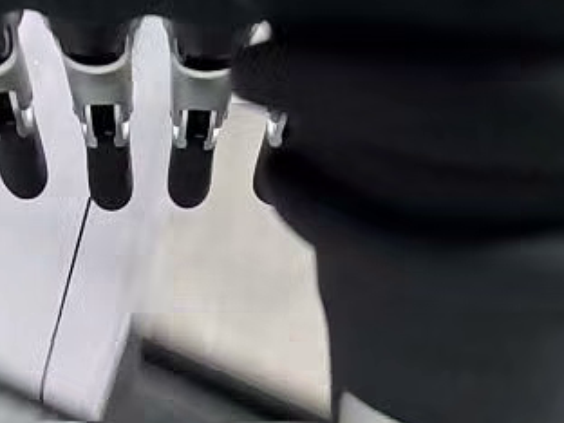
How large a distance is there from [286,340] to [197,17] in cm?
31.3

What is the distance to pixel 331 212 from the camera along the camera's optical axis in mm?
67

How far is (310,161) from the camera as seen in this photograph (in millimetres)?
69

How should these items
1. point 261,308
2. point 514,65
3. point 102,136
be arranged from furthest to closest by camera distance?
point 261,308 → point 102,136 → point 514,65

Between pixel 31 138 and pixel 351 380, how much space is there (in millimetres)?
122

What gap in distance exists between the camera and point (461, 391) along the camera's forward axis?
0.231 feet

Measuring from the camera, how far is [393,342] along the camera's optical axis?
70mm

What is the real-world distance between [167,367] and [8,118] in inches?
10.82

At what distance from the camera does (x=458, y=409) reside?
0.072 metres

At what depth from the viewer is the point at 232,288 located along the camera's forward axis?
0.363 metres

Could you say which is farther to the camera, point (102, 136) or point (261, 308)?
point (261, 308)

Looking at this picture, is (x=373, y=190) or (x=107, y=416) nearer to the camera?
(x=373, y=190)

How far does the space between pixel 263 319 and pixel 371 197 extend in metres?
0.311

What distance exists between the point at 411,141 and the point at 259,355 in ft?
1.089

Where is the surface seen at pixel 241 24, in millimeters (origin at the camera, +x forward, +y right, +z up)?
(73, -5, 22)

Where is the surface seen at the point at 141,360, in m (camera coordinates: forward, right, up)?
(0.389, -0.100, -0.107)

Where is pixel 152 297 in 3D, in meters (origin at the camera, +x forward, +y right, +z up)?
(0.375, -0.088, -0.058)

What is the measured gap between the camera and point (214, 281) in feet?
1.195

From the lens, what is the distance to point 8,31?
11.0 centimetres

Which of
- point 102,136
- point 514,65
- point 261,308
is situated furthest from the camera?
point 261,308

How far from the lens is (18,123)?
14.8 centimetres

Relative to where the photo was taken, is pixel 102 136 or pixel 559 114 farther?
pixel 102 136
